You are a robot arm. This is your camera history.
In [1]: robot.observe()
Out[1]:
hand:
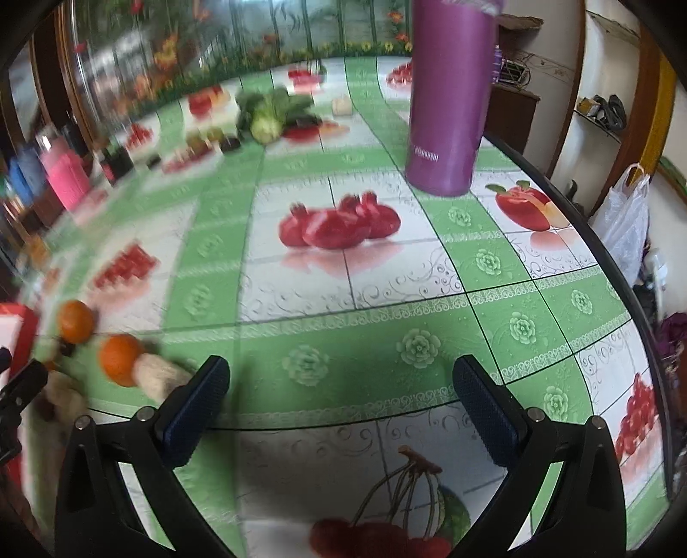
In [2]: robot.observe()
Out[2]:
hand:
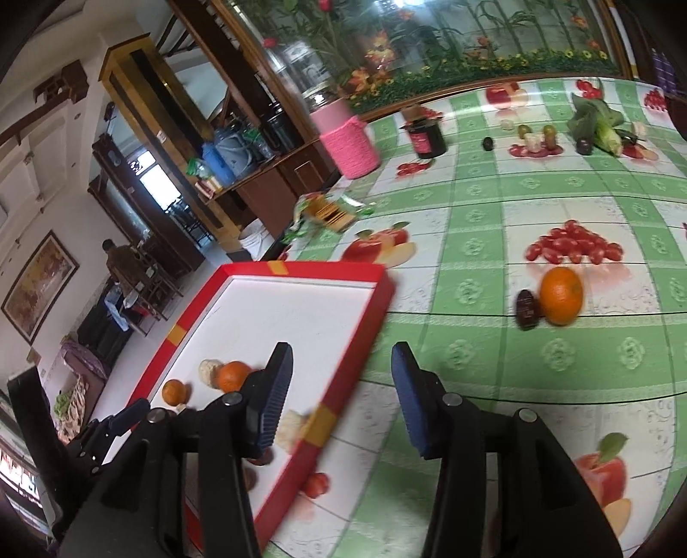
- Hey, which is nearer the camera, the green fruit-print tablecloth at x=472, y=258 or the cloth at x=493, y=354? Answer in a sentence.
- The cloth is closer.
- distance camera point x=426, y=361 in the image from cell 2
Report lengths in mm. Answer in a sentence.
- I'd estimate 161mm.
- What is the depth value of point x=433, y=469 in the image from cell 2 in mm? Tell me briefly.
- Somewhere near 108mm.
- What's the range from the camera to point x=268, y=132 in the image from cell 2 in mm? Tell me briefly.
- Somewhere near 1287mm.
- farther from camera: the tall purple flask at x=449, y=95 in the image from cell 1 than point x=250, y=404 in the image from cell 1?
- Yes.
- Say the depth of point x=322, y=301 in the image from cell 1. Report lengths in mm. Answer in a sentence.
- The camera is 148mm from point x=322, y=301 in the image from cell 1.
